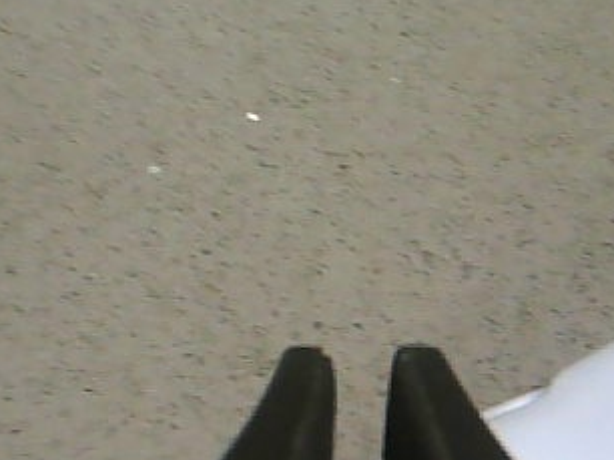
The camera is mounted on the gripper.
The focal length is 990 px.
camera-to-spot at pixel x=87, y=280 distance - 353 millimetres
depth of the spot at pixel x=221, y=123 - 410 millimetres
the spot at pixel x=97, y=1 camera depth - 453 millimetres
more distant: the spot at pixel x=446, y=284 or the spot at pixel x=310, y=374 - The spot at pixel x=446, y=284
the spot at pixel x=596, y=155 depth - 423 millimetres
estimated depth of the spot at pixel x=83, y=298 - 348 millimetres
